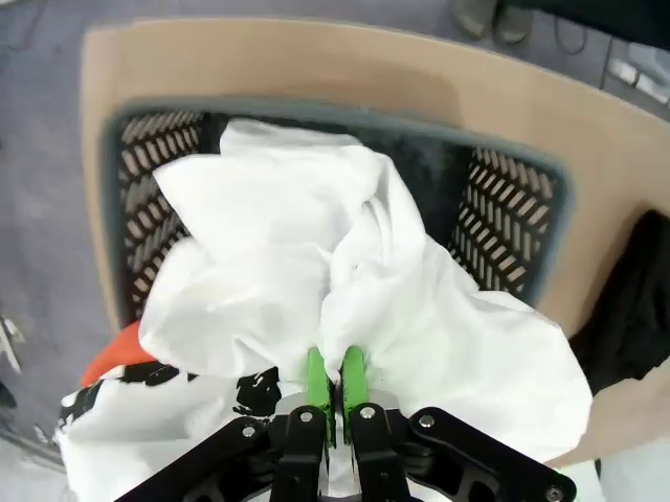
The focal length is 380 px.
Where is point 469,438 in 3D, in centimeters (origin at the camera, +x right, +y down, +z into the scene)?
(3.5, 4.9, 8.6)

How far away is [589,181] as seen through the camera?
28.0 centimetres

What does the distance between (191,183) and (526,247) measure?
0.564ft

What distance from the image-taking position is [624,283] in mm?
295

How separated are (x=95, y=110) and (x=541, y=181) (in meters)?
0.316

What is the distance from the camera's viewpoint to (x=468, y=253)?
0.260 m

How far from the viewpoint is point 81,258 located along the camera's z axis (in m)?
1.305

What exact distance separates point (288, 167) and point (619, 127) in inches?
11.81

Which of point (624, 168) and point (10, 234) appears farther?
point (10, 234)

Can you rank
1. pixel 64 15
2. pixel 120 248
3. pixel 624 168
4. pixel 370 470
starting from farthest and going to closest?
pixel 64 15
pixel 624 168
pixel 120 248
pixel 370 470

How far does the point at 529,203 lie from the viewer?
0.187 meters

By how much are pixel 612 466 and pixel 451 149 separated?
3.346ft

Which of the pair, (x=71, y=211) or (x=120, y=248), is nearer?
(x=120, y=248)

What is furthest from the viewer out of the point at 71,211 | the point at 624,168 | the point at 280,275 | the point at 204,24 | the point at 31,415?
the point at 31,415

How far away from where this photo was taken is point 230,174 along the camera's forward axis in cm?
15.7

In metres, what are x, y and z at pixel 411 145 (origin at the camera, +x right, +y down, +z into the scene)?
(0.057, -0.078, 0.265)

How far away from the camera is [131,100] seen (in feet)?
0.443

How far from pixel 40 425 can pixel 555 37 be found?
361.0 cm

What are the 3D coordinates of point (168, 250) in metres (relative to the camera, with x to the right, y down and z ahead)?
(-0.108, -0.001, 0.230)

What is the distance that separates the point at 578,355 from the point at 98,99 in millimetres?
534

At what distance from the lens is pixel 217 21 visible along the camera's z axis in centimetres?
22.6

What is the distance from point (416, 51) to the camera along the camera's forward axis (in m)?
0.238

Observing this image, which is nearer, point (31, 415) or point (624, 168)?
point (624, 168)
